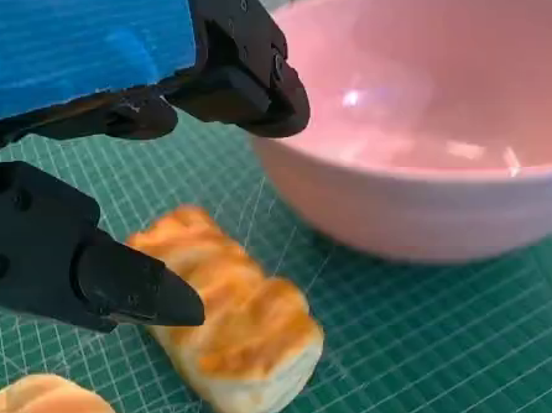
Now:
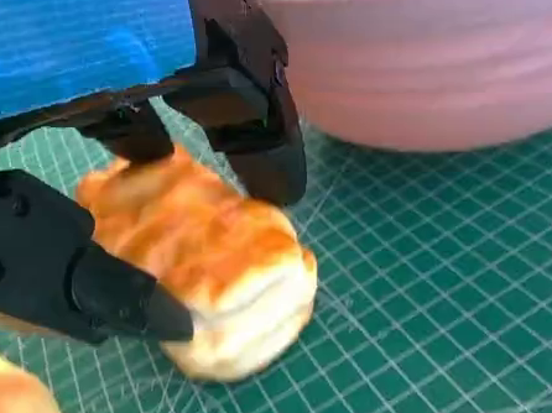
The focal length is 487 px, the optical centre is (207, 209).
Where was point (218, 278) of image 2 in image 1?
[260, 336]
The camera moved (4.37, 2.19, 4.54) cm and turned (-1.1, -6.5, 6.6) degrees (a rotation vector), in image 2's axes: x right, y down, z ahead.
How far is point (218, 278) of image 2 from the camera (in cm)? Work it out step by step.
In image 1: (260, 336)
Lens distortion: small
With the camera's turn undone = (260, 336) rotated by (1.1, 6.5, -6.6) degrees = (330, 318)
Parallax in x = 330 - 218 = 112 px
Pixels from centre = 330 - 207 = 123 px
Depth = (focal length * move right - pixels from centre * move ahead) / parallax = (487 * 4.37 - 123 * 4.54) / 112 = (2128.19 - 558.42) / 112 = 1569.77 / 112 = 14.0 cm
